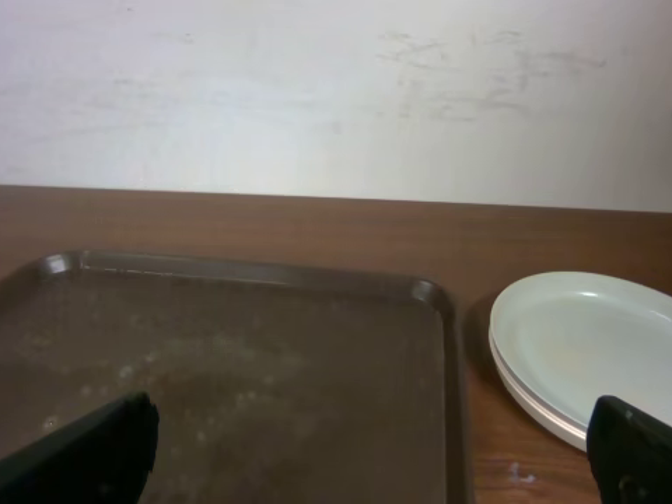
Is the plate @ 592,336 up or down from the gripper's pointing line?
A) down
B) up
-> A
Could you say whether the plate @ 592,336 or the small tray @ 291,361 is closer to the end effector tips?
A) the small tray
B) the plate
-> A
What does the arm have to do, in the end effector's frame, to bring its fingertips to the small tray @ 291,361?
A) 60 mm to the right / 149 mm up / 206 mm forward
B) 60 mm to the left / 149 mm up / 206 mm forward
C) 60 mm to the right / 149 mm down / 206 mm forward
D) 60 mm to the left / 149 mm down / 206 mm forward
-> D
